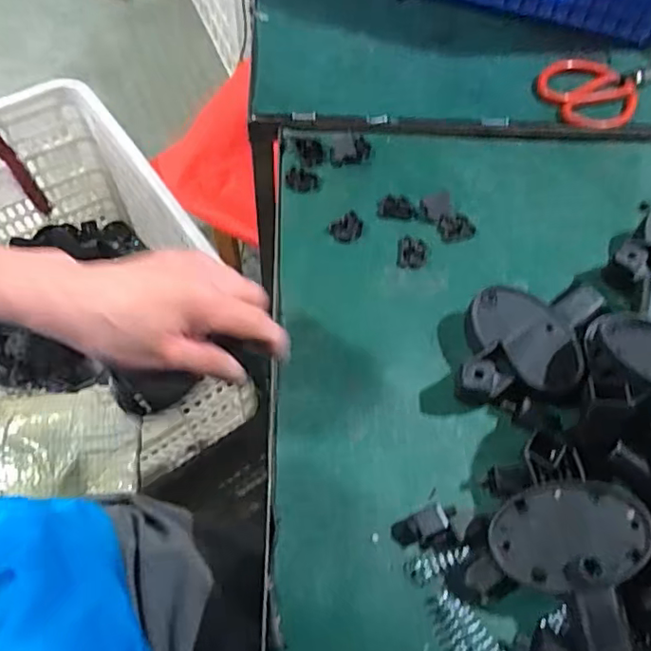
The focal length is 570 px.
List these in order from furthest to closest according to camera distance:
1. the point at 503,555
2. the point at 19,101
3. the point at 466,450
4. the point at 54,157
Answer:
the point at 54,157 → the point at 19,101 → the point at 466,450 → the point at 503,555

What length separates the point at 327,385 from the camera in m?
0.449

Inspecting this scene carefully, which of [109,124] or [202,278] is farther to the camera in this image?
[109,124]

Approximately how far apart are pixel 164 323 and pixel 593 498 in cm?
28.9

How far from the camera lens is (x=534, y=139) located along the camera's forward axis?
56.8cm

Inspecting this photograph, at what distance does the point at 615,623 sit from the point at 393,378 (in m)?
0.213

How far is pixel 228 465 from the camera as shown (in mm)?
1106

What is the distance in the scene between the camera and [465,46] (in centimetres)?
64.7

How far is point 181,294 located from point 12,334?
34.23 inches

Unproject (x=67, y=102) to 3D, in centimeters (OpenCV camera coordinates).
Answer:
(-44.9, -38.8, 99.3)

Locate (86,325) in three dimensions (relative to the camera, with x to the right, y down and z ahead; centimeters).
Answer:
(-13.0, 0.0, 31.1)

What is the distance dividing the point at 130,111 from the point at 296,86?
1287 mm

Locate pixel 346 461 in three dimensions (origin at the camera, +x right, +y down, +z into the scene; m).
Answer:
(0.016, 0.102, 0.425)

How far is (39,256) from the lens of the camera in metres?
0.330

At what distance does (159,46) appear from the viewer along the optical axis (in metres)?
1.731

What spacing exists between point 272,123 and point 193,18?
1.386 m

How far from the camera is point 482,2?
2.127 feet

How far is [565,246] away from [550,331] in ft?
0.370

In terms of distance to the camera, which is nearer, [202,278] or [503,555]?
[202,278]

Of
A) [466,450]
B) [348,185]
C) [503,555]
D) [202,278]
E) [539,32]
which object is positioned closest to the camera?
[202,278]

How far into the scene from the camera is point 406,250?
50.7cm

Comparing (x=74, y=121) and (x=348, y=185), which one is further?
(x=74, y=121)

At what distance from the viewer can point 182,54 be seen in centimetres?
170.6
